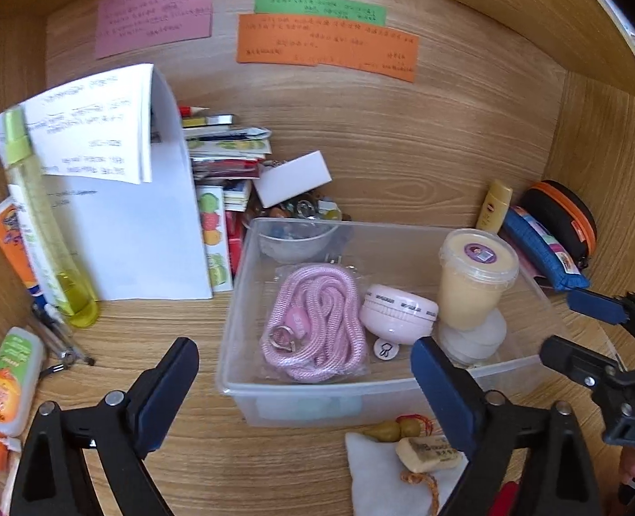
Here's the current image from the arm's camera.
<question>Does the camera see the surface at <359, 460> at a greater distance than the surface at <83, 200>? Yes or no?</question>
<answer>No</answer>
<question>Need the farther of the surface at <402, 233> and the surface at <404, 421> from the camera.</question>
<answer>The surface at <402, 233></answer>
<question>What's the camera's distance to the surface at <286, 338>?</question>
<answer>7.8 inches</answer>
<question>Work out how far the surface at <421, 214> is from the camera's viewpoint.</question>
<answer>15.6 inches</answer>
